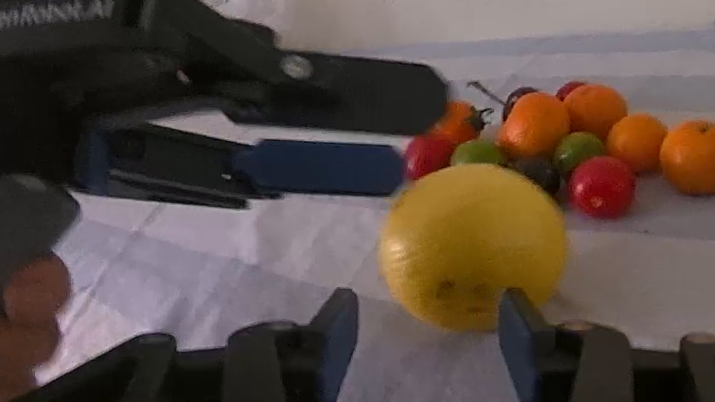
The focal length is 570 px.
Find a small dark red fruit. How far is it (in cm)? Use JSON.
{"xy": [601, 184], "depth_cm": 24.7}
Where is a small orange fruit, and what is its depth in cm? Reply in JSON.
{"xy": [698, 157], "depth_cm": 24.1}
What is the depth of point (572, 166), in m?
0.272
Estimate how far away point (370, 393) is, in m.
0.201
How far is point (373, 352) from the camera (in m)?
0.220
